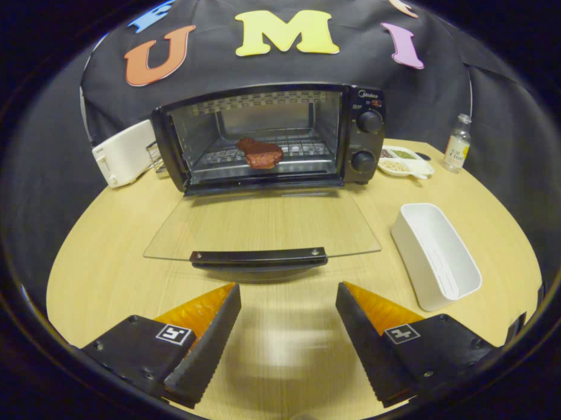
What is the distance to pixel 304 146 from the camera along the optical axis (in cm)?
36.7

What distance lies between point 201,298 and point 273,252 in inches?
3.18

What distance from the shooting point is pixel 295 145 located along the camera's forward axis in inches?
14.98

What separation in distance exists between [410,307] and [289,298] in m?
0.130

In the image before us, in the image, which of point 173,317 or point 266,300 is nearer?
point 173,317

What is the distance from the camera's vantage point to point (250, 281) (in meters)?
0.189

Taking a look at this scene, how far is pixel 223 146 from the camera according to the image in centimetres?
39.9

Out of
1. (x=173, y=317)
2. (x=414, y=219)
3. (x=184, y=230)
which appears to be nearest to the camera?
(x=173, y=317)

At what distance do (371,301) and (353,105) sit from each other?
25.5cm

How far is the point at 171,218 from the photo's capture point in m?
0.285

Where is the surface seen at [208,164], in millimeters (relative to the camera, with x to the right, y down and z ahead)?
(-132, -95, 329)

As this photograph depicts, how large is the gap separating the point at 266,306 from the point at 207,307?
0.258 ft

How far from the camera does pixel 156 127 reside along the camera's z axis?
0.708 feet

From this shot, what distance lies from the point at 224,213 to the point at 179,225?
7.6cm

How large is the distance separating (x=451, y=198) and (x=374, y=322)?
37.6cm

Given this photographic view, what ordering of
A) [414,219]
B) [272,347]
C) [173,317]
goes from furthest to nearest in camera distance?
1. [414,219]
2. [272,347]
3. [173,317]

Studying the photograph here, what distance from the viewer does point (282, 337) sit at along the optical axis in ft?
0.445

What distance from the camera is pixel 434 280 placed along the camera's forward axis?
123mm

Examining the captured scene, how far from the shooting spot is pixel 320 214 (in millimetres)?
275

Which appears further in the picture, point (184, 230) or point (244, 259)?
point (184, 230)

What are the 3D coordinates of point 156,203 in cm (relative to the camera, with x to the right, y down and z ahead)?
(-24.9, -1.5, 32.7)

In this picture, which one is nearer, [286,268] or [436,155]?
[286,268]

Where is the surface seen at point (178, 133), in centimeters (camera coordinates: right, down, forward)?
(-15.9, -13.6, 24.4)
